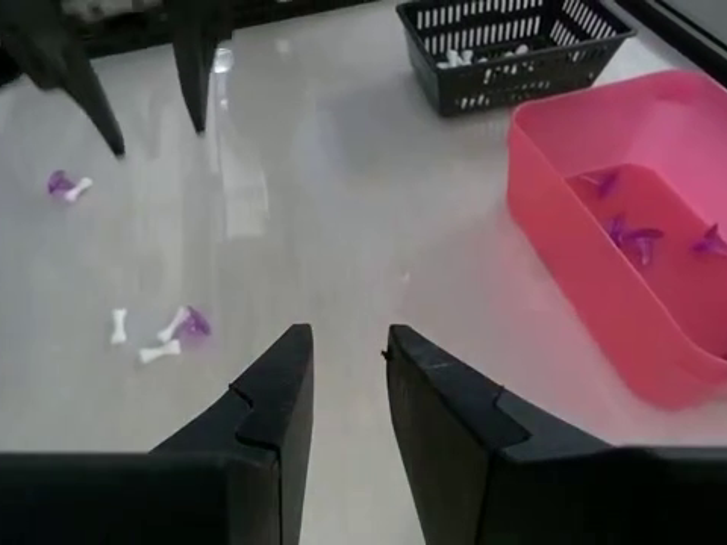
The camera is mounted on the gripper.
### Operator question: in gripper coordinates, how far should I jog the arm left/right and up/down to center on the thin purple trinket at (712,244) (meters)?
To line the gripper up with the thin purple trinket at (712,244) in its own frame, it should move 0.230 m right and 0.034 m down.

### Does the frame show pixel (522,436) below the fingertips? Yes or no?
Yes.

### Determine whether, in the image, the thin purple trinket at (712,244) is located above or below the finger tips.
In the image, the thin purple trinket at (712,244) is above the finger tips.

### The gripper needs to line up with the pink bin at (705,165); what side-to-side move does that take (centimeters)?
Roughly 23.2 cm right for the pink bin at (705,165).

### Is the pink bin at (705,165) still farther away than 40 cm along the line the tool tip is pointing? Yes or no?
No.

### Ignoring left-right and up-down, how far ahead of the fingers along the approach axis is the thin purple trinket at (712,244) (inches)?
7.3 in ahead.

